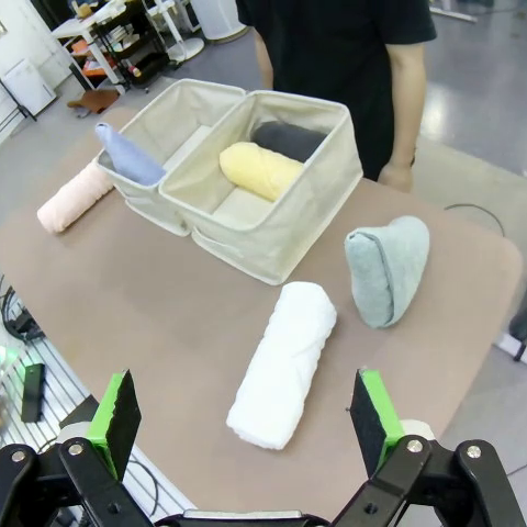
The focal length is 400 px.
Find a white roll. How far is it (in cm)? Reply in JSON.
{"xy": [266, 411], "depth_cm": 46.3}
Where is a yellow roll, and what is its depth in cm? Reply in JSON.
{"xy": [251, 167], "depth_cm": 68.1}
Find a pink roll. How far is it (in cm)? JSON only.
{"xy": [83, 191], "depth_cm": 87.1}
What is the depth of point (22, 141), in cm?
341.4
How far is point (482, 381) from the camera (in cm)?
122.1
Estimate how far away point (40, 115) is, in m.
3.58
